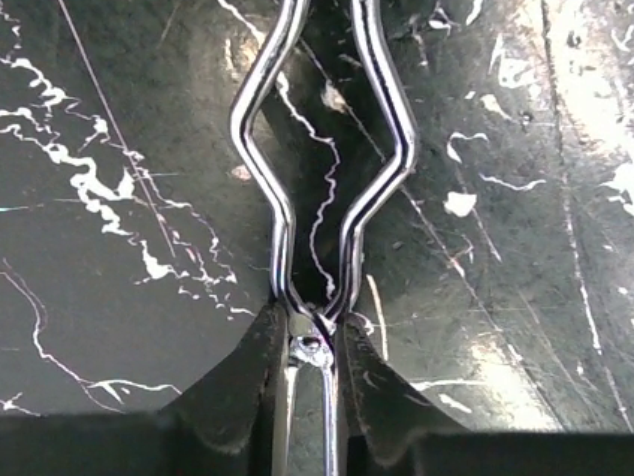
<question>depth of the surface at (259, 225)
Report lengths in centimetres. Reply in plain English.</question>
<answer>Seen from the camera, the surface at (259, 225) lies at a depth of 13.7 centimetres.</answer>
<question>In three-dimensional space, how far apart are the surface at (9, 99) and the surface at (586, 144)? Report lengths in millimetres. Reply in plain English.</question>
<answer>The estimated distance from the surface at (586, 144) to the surface at (9, 99) is 122 millimetres.</answer>
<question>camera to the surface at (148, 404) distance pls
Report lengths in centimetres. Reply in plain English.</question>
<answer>Along the camera's viewing axis, the surface at (148, 404) is 17.7 centimetres out.</answer>
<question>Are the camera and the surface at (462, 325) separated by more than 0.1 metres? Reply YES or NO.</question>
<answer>YES</answer>
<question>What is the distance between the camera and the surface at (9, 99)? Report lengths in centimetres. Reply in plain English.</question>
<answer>The range from the camera to the surface at (9, 99) is 12.6 centimetres.</answer>
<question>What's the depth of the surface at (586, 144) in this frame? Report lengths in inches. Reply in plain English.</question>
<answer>Measured from the camera, the surface at (586, 144) is 4.6 inches away.</answer>
